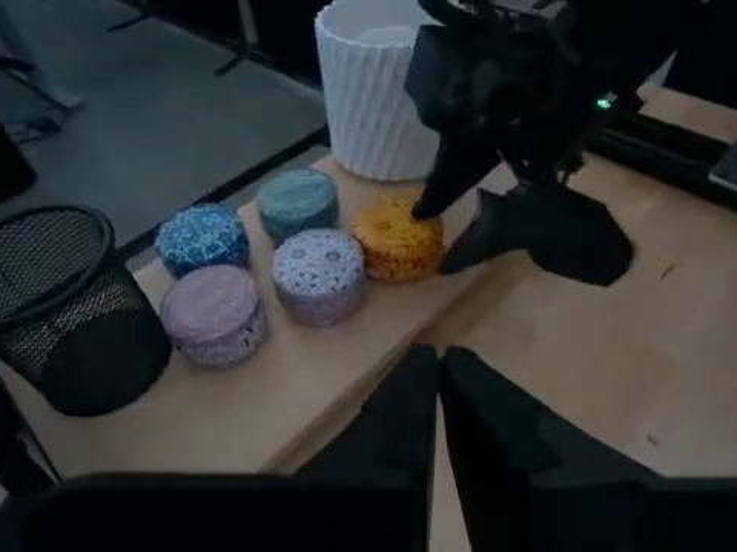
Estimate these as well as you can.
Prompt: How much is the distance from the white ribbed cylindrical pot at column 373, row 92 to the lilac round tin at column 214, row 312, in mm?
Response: Roughly 203mm.

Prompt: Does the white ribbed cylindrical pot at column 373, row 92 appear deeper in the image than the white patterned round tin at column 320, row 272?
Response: Yes.

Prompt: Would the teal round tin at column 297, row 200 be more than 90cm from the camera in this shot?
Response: No.

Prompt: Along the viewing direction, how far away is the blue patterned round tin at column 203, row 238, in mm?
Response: The blue patterned round tin at column 203, row 238 sits about 355mm away.

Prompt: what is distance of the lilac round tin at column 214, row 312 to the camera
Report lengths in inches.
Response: 12.4in or so.

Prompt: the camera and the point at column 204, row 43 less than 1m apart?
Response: No.

